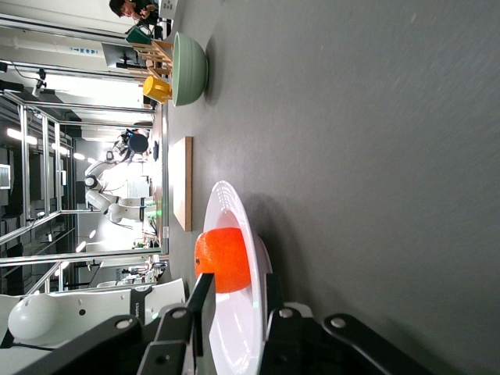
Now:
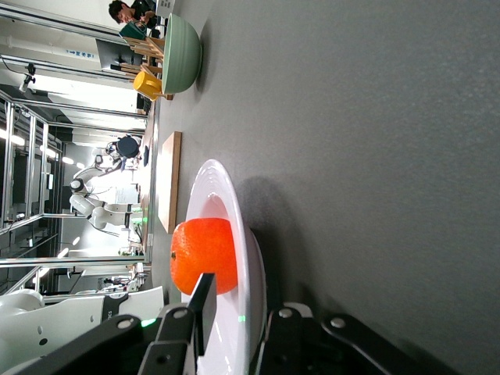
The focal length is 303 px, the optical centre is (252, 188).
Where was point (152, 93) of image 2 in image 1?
[161, 96]
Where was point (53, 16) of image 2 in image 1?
[58, 23]
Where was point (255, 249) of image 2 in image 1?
[263, 255]
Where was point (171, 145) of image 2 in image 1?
[183, 149]
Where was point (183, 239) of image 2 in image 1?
[205, 248]
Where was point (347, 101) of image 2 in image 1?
[326, 147]
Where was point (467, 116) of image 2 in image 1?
[396, 179]
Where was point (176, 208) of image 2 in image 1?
[191, 207]
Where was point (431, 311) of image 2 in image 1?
[378, 305]
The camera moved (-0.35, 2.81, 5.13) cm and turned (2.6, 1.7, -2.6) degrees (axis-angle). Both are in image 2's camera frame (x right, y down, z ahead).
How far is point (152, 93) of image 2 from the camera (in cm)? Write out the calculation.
Same point in image 1: (161, 96)
Lens distortion: small
With the camera's turn undone = (161, 96) rotated by (-2.6, -1.7, 2.6) degrees = (156, 106)
Parallax in y = 106 − 93 = 13 px
Pixels from centre = 106 − 188 = -82 px
Depth = (focal length × move down − pixels from centre × move ahead) ÷ parallax = (303 × 2.81 − (-82) × 5.13) ÷ 13 = (851.43 − (-420.66)) ÷ 13 = 1272.09 ÷ 13 = 97.9 cm
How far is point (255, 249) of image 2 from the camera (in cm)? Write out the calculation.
Same point in image 1: (263, 255)
Lens distortion: small
With the camera's turn undone = (263, 255) rotated by (-2.6, -1.7, 2.6) degrees = (251, 270)
Parallax in y = 270 − 249 = 21 px
Pixels from centre = 270 − 188 = 82 px
Depth = (focal length × move down − pixels from centre × move ahead) ÷ parallax = (303 × 2.81 − 82 × 5.13) ÷ 21 = (851.43 − 420.66) ÷ 21 = 430.77 ÷ 21 = 20.5 cm
